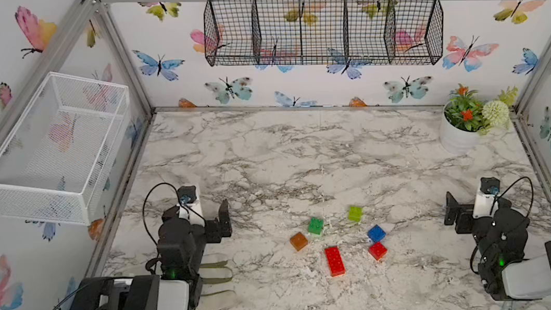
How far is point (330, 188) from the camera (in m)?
1.05
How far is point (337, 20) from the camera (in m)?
0.99
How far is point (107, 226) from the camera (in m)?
1.04
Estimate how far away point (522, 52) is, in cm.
112.0
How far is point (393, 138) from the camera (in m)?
1.17
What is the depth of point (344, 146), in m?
1.15
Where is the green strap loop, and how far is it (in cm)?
(214, 264), 91.0 cm
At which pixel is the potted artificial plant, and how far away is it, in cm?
(465, 118), 100.4 cm
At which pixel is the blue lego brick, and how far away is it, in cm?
(375, 233), 95.2 cm
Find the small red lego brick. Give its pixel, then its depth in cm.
(377, 249), 92.2 cm
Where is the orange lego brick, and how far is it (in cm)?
(298, 241), 93.7 cm
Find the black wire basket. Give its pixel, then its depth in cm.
(370, 19), 100.4 cm
